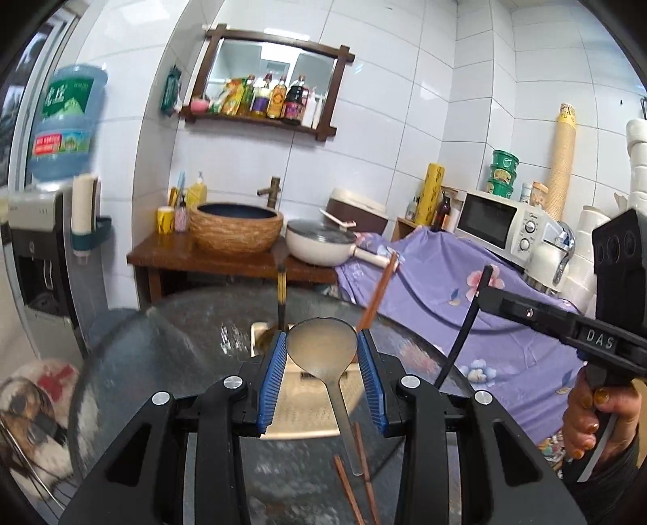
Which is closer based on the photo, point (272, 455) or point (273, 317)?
point (272, 455)

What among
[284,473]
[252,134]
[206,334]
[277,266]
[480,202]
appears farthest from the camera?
[252,134]

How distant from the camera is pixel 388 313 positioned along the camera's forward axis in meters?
0.876

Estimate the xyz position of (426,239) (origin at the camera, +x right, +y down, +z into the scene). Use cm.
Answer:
(50.5, -15.9, 113.8)

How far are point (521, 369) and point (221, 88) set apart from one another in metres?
1.664

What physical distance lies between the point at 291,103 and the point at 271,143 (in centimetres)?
22.9

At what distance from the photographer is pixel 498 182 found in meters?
0.884

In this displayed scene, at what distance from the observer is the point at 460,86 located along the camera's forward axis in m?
1.050

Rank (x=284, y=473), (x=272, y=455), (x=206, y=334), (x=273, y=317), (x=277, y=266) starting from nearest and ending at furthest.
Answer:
1. (x=284, y=473)
2. (x=272, y=455)
3. (x=206, y=334)
4. (x=273, y=317)
5. (x=277, y=266)

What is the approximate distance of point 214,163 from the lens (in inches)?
40.84

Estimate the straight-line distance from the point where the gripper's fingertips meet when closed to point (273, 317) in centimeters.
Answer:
47.1

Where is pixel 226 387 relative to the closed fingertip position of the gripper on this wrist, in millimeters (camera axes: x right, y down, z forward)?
(-33, 6, -56)

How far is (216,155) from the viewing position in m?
1.025

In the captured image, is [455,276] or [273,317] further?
[455,276]

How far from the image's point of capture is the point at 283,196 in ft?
3.945

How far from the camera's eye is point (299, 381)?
0.240m

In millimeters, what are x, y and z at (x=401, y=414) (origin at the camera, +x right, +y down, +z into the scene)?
(25, 46, 67)

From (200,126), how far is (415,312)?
126.0 centimetres

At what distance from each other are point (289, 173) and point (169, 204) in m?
0.616

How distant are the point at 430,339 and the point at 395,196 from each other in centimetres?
88.7

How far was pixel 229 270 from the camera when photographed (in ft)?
2.633

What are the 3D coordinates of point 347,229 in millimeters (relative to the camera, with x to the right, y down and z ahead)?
(103, -179, 1045)

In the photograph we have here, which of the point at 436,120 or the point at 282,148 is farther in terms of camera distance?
the point at 436,120

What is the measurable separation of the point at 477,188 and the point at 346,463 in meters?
1.296

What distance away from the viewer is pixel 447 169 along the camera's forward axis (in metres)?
1.251

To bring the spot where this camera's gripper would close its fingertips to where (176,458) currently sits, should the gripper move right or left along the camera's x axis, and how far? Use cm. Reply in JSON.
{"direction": "left", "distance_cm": 4.4}

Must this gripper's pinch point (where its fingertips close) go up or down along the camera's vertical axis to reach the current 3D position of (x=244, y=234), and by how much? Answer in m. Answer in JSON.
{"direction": "up", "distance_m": 0.161}
